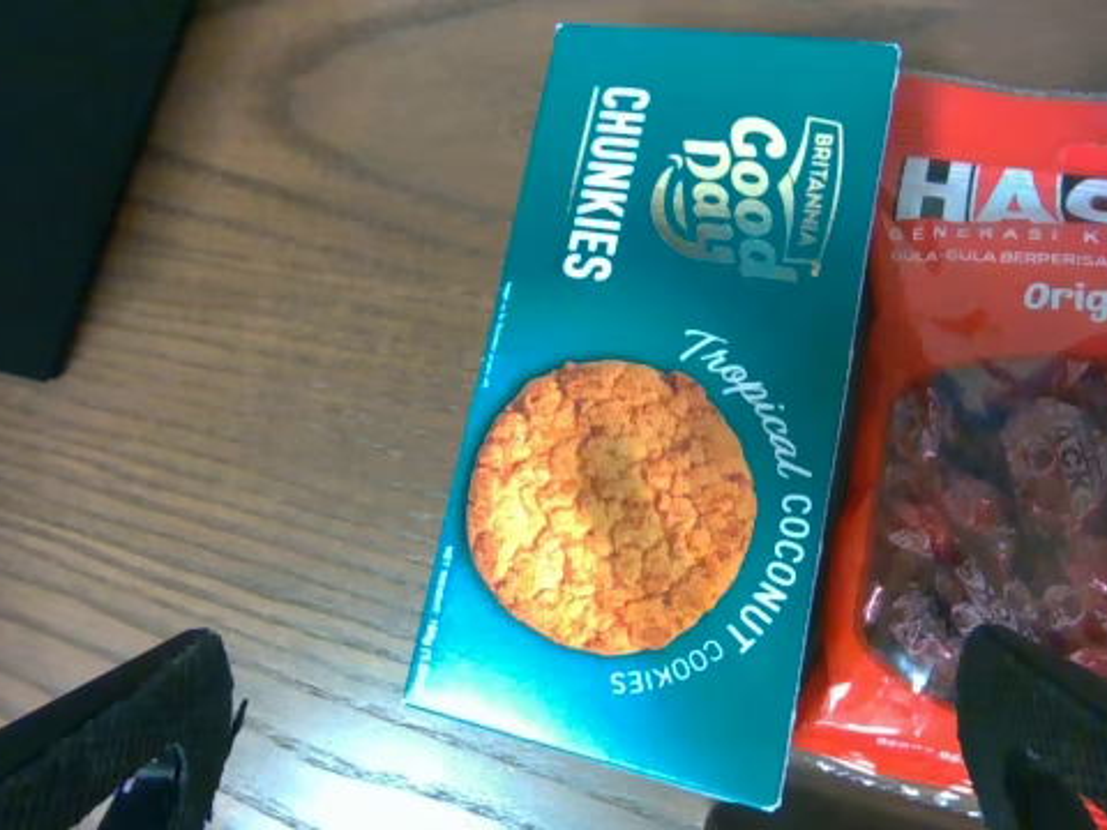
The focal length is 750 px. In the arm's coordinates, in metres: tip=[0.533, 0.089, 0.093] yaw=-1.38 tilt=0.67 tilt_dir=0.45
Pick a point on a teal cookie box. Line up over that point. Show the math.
Teal cookie box: at (686, 266)
Spot straight below the gripper: (641, 645)
Gap right in the image ≈ 0.011 m
Gap up in the image ≈ 0.078 m
Image right, in the arm's axes = (cos(yaw), sin(yaw)) = (cos(-1.38), sin(-1.38)) = (0.190, -0.982)
Image up, in the arm's axes = (-sin(yaw), cos(yaw)) = (0.982, 0.190)
Move = gap right × image right + gap up × image up = 0.011 × (0.190, -0.982) + 0.078 × (0.982, 0.190) = (0.079, 0.004) m
Target = tip + move = (0.533, 0.089) + (0.079, 0.004) = (0.612, 0.093) m
Distance to move = √(0.079² + 0.004²) = 0.079 m
Lined up already (within 0.02 m)? 0.079 ≥ 0.02, so no
